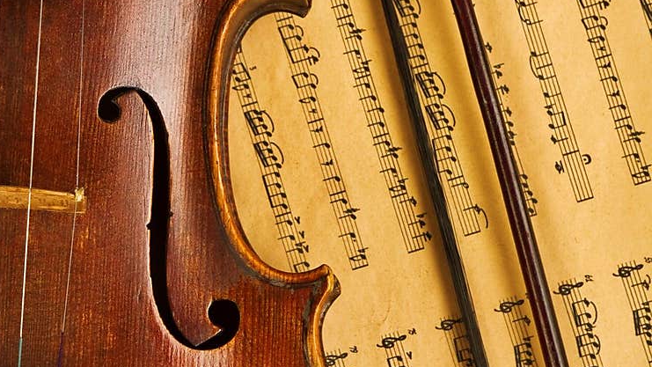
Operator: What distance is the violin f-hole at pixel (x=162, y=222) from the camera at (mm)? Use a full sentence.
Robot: The depth of the violin f-hole at pixel (x=162, y=222) is 390 mm.
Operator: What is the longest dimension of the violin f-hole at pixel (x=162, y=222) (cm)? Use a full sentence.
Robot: The span of the violin f-hole at pixel (x=162, y=222) along its longest direction is 7.6 cm.
